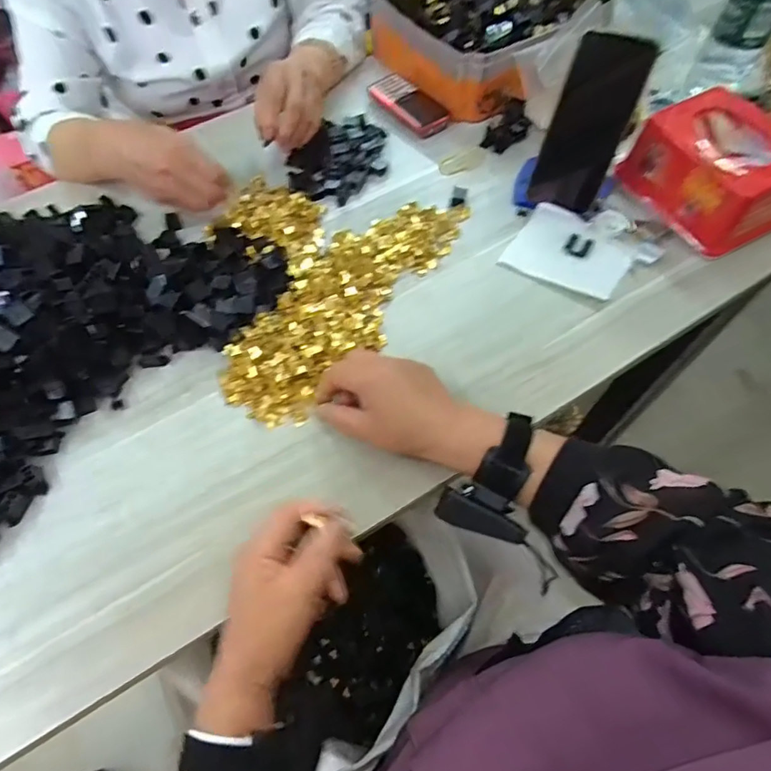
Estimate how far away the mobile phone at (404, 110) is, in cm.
66.3
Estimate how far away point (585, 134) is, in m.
0.482
